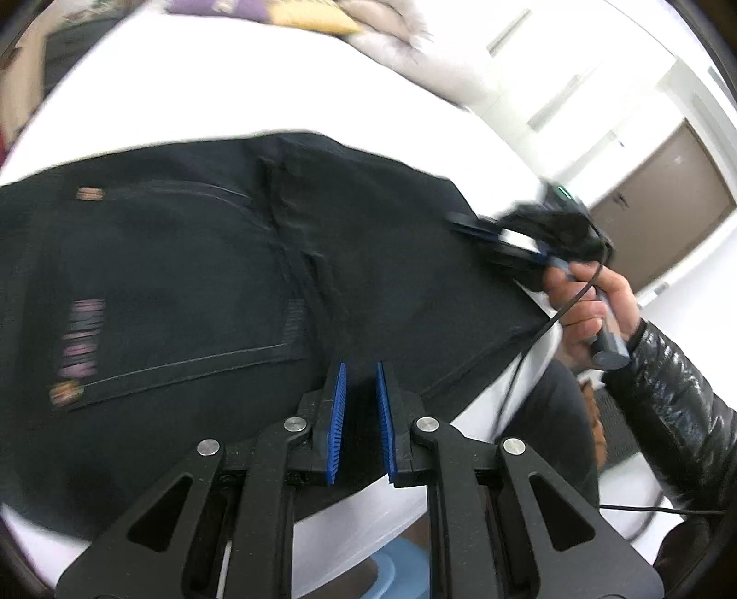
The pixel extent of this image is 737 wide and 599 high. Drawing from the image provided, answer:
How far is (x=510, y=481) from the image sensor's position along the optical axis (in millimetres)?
53

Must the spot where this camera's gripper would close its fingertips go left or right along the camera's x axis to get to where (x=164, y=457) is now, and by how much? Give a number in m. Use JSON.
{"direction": "left", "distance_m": 0.079}

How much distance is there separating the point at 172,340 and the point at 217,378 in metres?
0.027

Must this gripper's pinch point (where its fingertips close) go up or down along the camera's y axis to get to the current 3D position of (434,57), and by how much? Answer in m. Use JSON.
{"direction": "up", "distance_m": 0.941}

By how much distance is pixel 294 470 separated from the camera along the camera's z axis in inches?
2.54

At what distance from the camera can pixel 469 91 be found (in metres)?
0.938

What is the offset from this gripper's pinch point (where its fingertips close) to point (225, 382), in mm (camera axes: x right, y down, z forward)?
(-57, 1, -19)

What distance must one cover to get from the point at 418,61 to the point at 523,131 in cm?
171.2

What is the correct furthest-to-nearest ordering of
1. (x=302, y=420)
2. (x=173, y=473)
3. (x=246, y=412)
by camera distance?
1. (x=246, y=412)
2. (x=302, y=420)
3. (x=173, y=473)

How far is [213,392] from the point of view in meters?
0.107

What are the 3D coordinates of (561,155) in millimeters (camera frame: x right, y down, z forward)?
(1699, -1220, 1758)

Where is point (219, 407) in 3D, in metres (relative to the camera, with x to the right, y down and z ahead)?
(-0.059, 0.045, 0.106)

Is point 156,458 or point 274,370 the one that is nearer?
point 156,458

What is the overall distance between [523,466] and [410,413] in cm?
4.1

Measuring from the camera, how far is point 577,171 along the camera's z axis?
1.853 meters

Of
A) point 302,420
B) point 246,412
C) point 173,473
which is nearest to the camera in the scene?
point 173,473

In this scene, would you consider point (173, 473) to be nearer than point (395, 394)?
Yes

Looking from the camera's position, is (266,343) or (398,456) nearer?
(398,456)

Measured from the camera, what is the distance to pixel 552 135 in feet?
5.703

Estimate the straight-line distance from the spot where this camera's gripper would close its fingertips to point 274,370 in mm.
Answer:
39

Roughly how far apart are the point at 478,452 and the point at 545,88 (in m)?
2.850

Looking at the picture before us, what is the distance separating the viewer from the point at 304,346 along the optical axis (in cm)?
13.5

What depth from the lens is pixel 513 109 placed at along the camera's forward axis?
1.854 meters

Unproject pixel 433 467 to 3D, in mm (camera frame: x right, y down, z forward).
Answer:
(19, 43, 64)

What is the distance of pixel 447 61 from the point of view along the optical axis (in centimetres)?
78.2

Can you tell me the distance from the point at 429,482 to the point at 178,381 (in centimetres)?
10.3

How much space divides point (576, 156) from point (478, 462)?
2.707 m
